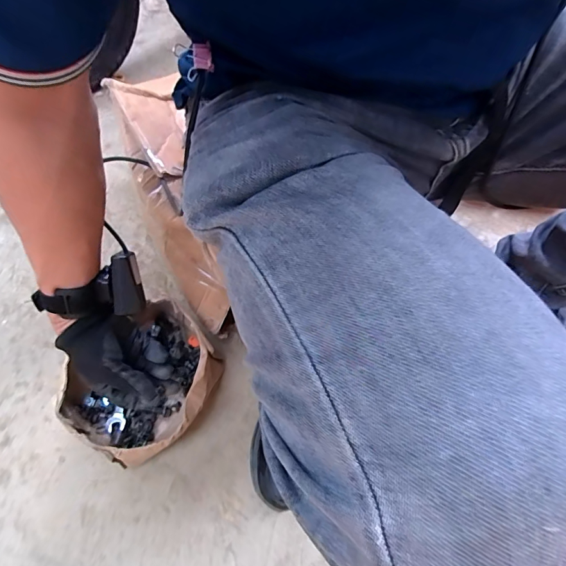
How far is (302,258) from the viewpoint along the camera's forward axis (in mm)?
164

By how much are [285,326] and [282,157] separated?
3.85 inches

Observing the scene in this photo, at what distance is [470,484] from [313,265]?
91 mm

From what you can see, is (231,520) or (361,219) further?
(231,520)

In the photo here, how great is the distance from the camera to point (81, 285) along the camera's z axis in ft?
1.295

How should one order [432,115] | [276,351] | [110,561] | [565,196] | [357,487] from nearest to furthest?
[357,487], [276,351], [432,115], [565,196], [110,561]

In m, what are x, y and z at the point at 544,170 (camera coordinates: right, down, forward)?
(0.239, -0.103, 0.348)

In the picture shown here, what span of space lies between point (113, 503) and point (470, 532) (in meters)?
0.547

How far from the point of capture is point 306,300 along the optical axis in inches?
6.00

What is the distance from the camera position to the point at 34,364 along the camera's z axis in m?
0.587

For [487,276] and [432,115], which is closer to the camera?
[487,276]

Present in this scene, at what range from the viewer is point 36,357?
1.940 ft

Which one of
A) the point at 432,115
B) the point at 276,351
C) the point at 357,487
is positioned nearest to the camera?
the point at 357,487

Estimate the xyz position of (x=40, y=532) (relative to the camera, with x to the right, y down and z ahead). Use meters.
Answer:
(-0.315, 0.324, 0.496)

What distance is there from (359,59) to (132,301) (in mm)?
333

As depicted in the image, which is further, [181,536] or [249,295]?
[181,536]

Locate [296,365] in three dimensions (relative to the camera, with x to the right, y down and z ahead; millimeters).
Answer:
(5, 31, 143)

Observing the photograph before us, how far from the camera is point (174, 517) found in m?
0.506

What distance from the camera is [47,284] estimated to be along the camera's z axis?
37.8 cm

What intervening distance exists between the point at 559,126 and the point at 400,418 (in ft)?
1.119

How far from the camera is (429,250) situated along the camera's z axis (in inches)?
5.76

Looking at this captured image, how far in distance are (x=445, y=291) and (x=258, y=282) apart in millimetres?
81

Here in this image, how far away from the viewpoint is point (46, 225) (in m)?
0.330
